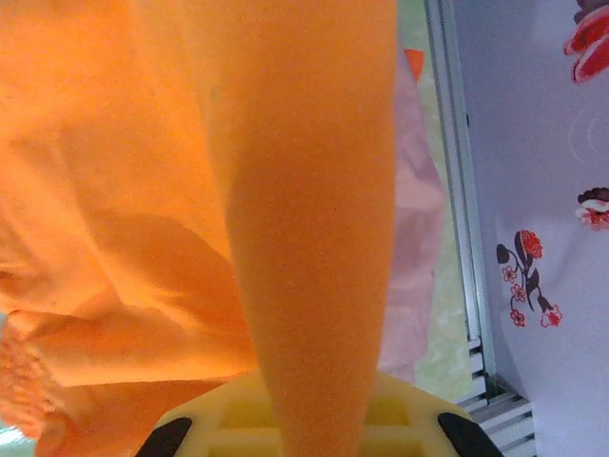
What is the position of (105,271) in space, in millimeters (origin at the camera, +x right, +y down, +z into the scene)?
(-118, 25, 214)

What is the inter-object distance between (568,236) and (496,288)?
0.11m

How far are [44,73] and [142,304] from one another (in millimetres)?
132

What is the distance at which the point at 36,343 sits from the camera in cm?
23.1

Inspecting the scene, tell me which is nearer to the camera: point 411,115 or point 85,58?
point 85,58

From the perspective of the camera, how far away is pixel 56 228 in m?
0.21

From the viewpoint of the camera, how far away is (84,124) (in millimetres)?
196

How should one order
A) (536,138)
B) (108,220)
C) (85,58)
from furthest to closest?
(536,138), (108,220), (85,58)

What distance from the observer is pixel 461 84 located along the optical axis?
1.240ft

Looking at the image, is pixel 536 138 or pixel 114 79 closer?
pixel 114 79

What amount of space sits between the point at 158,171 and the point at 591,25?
1.089ft

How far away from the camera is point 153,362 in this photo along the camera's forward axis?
216 millimetres

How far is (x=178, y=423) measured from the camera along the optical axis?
0.220ft

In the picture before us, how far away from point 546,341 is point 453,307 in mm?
104

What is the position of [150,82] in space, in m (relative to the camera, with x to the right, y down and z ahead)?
(-0.080, -0.075, 0.187)

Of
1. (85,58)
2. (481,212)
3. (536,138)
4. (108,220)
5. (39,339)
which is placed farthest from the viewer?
(481,212)

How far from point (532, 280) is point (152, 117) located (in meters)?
0.39

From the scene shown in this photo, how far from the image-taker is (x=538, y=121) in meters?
0.34

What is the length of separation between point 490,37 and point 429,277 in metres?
0.26

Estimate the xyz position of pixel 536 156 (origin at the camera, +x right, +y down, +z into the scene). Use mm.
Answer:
(217, -69, 347)

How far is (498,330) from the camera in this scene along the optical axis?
0.43m

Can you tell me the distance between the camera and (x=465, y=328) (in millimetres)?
397

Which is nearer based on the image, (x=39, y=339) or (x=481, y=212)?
(x=39, y=339)
